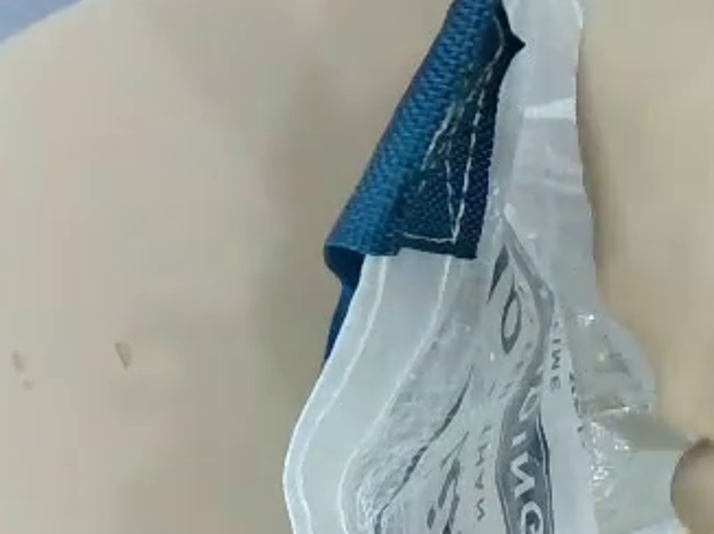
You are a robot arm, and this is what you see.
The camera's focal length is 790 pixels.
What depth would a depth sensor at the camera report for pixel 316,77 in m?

About 0.404 m.

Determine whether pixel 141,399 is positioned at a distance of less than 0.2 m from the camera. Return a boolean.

False

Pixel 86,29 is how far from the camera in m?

About 0.413 m.

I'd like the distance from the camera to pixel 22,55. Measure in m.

About 0.414 m.

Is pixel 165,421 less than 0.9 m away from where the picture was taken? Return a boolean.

True

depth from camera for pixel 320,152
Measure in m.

About 0.399 m.

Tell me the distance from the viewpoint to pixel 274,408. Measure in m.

About 0.385 m.

